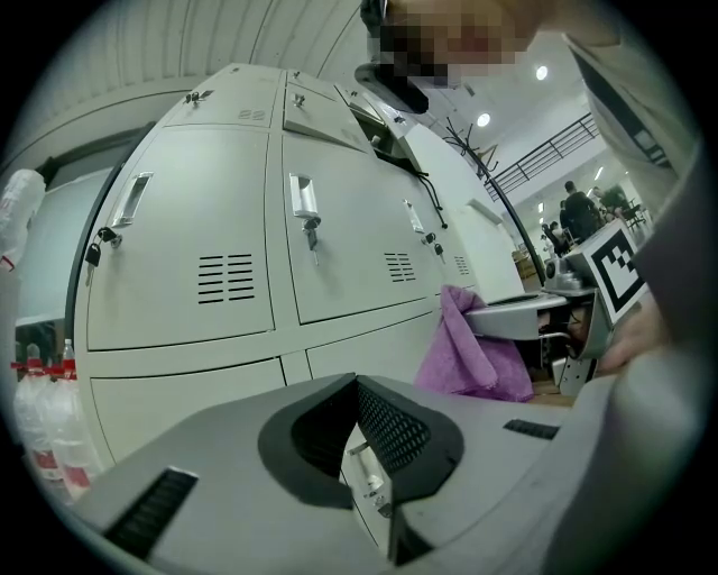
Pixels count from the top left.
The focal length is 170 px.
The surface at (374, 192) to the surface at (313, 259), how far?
250 mm
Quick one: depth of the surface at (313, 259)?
239 mm
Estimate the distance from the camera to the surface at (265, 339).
176 mm
